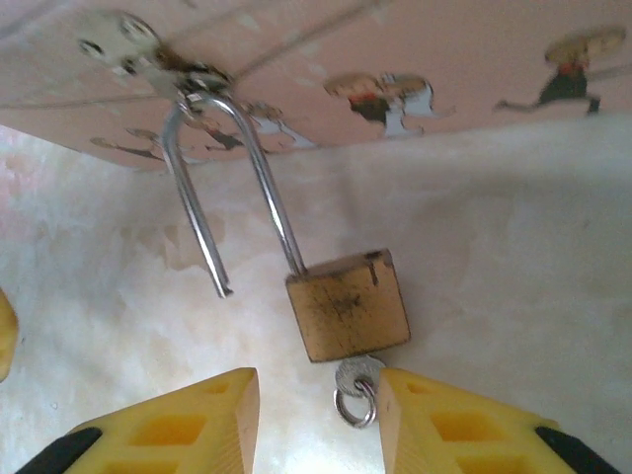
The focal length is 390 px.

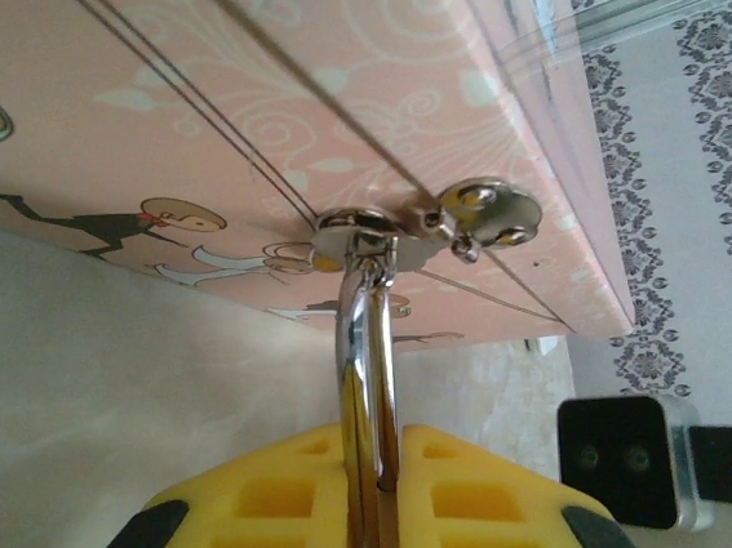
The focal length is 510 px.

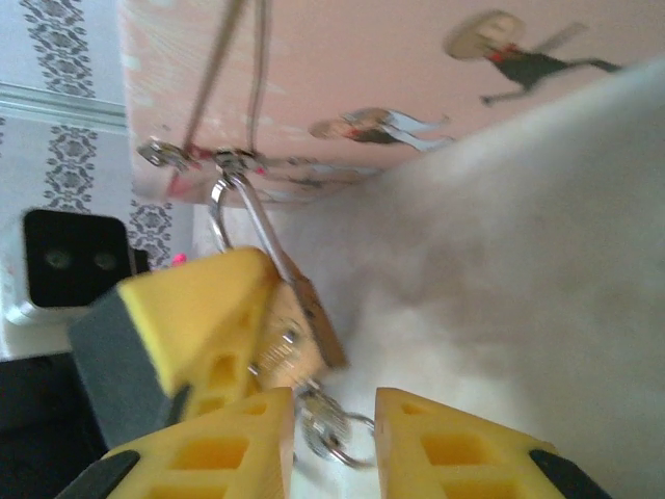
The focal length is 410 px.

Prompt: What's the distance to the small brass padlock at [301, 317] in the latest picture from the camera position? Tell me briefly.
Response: About 10.7 cm from the camera.

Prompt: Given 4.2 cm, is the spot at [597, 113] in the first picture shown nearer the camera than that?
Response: no

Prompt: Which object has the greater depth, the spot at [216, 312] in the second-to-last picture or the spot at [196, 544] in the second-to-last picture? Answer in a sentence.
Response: I think the spot at [216, 312] in the second-to-last picture.

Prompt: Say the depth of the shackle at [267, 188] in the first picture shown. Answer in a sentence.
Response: It's 10.4 cm away.

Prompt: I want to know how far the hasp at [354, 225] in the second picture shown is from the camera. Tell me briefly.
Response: Approximately 7.7 cm.

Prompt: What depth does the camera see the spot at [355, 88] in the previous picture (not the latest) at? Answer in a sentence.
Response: It's 5.3 cm away.

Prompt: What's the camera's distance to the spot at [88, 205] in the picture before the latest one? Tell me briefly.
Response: Maybe 7.8 cm.

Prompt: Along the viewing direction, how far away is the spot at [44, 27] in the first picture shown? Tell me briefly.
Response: About 8.3 cm.

